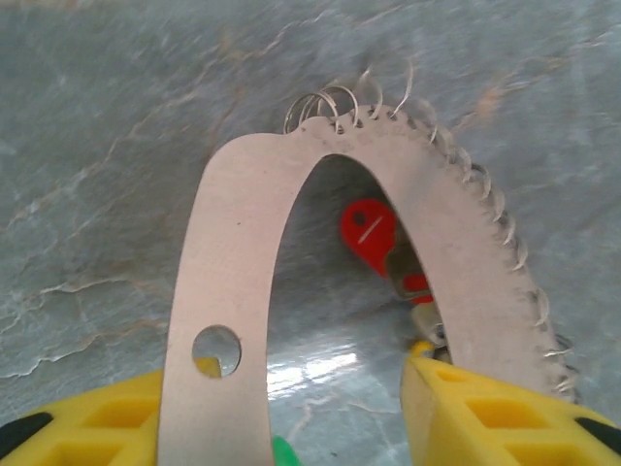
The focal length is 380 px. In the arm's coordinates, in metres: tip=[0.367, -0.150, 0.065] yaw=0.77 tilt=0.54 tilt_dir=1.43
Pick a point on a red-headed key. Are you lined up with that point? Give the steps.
Red-headed key: pixel (369, 228)
Going straight down, the gripper lands at: (251, 313)
Error right in the image: about 0.045 m
Error up in the image: about 0.029 m
Image right, in the arm's axes = (cos(yaw), sin(yaw)) = (cos(0.77), sin(0.77)) = (0.718, 0.696)
Image up, in the arm's axes = (-sin(yaw), cos(yaw)) = (-0.696, 0.718)
Move = error right * image right + error up * image up = 0.045 * (0.718, 0.696) + 0.029 * (-0.696, 0.718) = (0.012, 0.052) m
Target = tip + move = (0.367, -0.150) + (0.012, 0.052) = (0.379, -0.098) m
Distance to move = sqrt(0.012^2 + 0.052^2) = 0.053 m
Lined up (within 0.02 m)? 0.053 >= 0.02, so no
